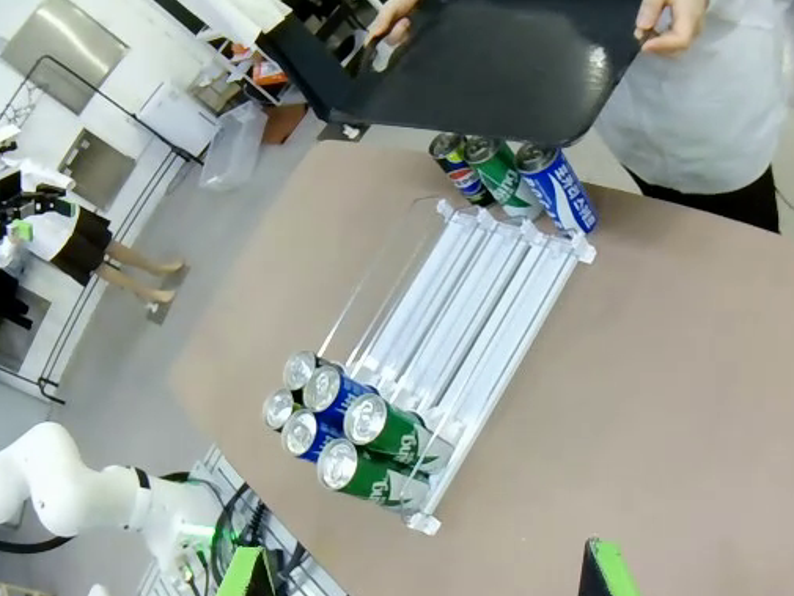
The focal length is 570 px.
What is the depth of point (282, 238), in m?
1.024
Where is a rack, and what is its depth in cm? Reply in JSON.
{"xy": [444, 345], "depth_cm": 71.2}
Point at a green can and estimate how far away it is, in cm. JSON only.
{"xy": [349, 472], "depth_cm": 53.7}
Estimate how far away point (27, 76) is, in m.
2.794
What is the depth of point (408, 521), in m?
0.610
